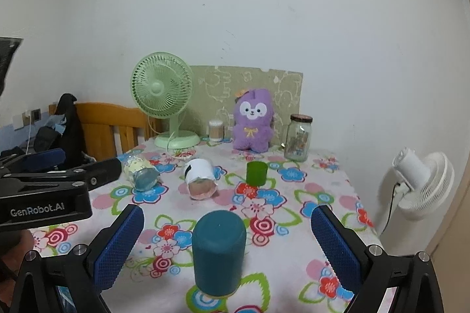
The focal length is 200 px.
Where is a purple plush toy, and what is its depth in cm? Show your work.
Location: (253, 122)
Endpoints: (234, 119), (272, 121)
Size in pixels = sqrt((272 - 234)**2 + (121 - 119)**2) = 38 px
Physical size ~ 13.3 cm
Depth = focal length * physical size / size in pixels = 200 * 13.3 / 38 = 70.0 cm
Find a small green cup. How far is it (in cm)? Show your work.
Location: (256, 173)
Endpoints: (246, 173), (267, 174)
Size in pixels = sqrt((267 - 246)**2 + (174 - 173)**2) = 21 px
Physical size ~ 4.9 cm
Depth = focal length * physical size / size in pixels = 200 * 4.9 / 21 = 46.7 cm
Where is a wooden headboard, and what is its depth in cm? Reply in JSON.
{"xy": [110, 125], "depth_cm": 91.0}
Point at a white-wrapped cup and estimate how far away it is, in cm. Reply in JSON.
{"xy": [201, 179], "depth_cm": 38.4}
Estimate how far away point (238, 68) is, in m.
0.71
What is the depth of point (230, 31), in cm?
66.9
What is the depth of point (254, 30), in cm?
64.9
